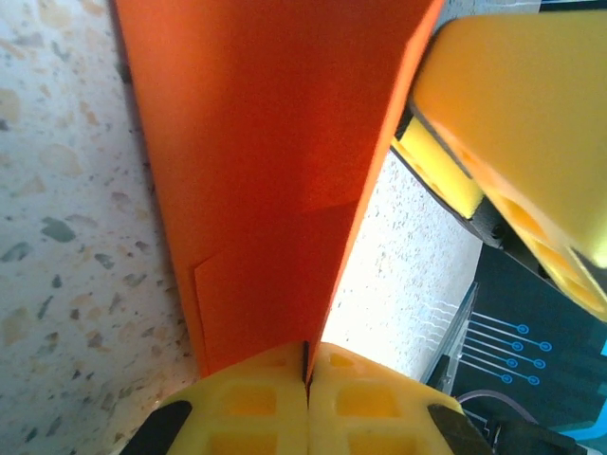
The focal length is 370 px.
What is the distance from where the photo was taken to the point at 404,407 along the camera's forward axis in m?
0.06

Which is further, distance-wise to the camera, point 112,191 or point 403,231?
point 403,231

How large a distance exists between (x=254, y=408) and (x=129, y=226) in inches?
1.60

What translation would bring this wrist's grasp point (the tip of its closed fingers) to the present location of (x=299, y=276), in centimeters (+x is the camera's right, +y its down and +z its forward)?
(-0.2, -2.3, -1.1)

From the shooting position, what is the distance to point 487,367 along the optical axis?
2.278 ft

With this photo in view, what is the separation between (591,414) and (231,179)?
821 millimetres

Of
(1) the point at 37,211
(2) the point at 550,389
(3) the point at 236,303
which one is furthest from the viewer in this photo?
(2) the point at 550,389

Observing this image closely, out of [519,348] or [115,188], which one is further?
[519,348]

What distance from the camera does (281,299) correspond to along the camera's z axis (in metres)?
0.09

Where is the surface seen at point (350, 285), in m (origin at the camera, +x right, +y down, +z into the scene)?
(0.020, 0.025, 0.157)

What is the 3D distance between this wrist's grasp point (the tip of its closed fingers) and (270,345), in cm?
1.1

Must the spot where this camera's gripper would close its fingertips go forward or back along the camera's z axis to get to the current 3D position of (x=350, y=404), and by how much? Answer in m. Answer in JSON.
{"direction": "back", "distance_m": 0.024}

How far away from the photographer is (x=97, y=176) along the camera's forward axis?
0.06m

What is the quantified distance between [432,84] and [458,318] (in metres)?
0.55

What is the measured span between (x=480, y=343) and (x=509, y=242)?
25.83 inches

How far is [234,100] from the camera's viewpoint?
0.07m

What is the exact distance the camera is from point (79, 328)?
61 mm

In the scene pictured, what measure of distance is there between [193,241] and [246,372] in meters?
0.03

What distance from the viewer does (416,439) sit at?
0.06m

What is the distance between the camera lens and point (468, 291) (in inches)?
22.71

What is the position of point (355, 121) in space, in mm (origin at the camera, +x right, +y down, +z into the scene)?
(9, -18, 62)

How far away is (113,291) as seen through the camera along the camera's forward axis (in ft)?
0.21

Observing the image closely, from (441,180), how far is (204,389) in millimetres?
90

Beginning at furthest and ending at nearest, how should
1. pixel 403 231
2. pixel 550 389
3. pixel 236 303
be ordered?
pixel 550 389 → pixel 403 231 → pixel 236 303

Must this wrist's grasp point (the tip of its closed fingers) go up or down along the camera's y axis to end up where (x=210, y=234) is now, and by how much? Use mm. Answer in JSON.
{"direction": "up", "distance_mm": 33}

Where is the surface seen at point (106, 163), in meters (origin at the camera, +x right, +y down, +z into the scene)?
(-0.031, -0.010, 0.059)

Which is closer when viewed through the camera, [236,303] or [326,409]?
[326,409]
